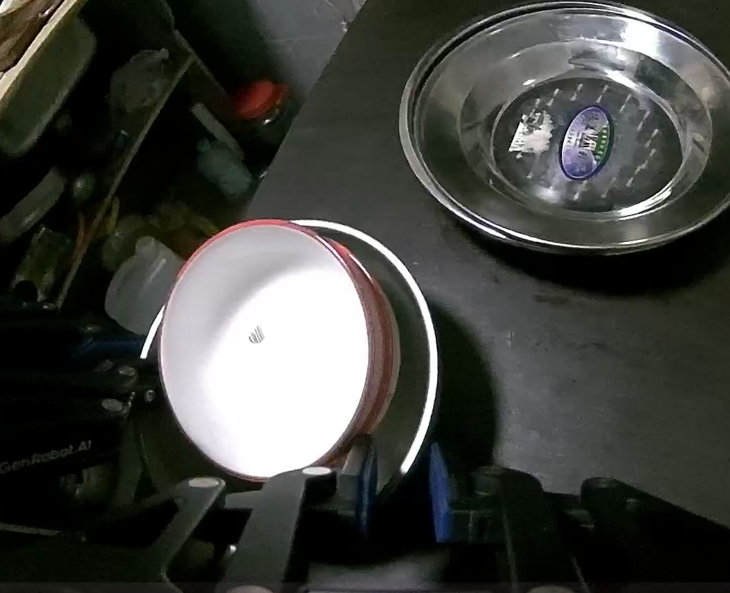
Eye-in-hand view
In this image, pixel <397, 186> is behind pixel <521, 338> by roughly 2.1 inches.
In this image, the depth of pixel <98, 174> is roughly 40.3 inches.
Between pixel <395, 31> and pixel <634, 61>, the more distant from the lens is pixel <395, 31>.
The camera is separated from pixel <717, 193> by 6.6 inches.
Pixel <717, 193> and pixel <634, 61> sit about 3.9 inches from each other.
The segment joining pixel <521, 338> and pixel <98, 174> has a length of 43.0 inches.
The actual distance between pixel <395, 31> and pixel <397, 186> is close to 5.4 inches.
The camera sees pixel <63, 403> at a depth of 5.6 inches.
